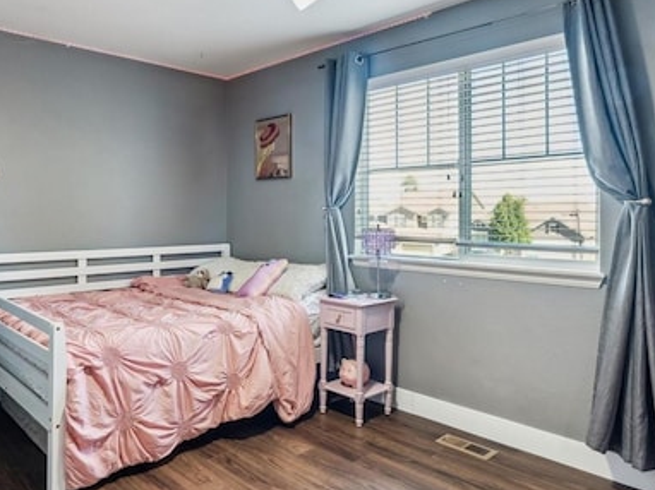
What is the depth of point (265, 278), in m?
3.737
